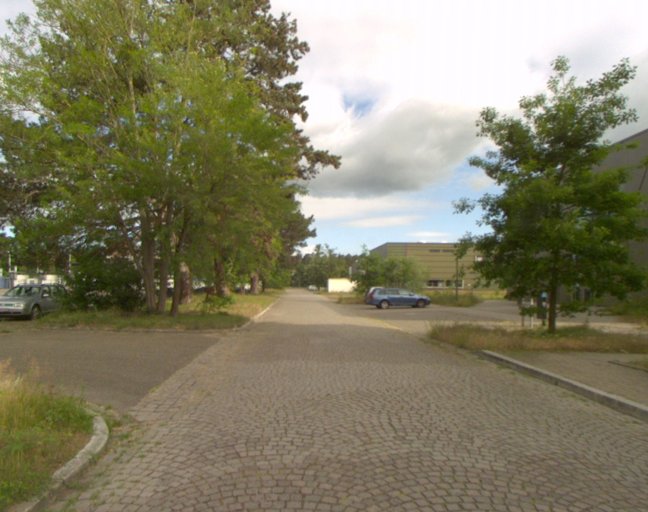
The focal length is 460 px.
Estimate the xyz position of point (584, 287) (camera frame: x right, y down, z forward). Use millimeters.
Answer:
(6439, 824, 12054)

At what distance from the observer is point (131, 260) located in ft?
66.6

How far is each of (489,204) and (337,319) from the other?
10322mm

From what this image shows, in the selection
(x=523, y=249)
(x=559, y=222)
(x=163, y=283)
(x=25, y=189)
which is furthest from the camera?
(x=25, y=189)

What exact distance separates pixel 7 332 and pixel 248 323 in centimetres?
841

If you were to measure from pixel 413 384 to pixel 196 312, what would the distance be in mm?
16286

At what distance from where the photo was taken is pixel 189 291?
26.0 m

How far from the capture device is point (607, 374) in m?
8.50

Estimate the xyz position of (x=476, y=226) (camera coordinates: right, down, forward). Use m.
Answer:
(4.36, -0.80, 13.96)

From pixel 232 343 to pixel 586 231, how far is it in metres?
9.90

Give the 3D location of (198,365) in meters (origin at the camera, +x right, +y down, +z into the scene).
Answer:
(-2.72, 2.34, 9.63)

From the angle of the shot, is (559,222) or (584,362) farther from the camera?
(559,222)

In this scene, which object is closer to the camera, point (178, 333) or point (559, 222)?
point (559, 222)

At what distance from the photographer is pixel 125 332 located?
14608mm

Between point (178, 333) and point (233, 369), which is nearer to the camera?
point (233, 369)

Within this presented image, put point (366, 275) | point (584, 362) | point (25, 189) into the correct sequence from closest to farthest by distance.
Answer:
point (584, 362) → point (25, 189) → point (366, 275)

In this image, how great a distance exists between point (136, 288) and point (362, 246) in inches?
1160

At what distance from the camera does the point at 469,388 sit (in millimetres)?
7710

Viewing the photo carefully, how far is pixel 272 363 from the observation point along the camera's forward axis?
9.65 metres

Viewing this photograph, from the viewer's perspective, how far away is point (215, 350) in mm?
11780

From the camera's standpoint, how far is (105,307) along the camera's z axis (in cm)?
1903

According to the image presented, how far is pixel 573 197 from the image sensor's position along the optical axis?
442 inches

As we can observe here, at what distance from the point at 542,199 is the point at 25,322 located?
724 inches
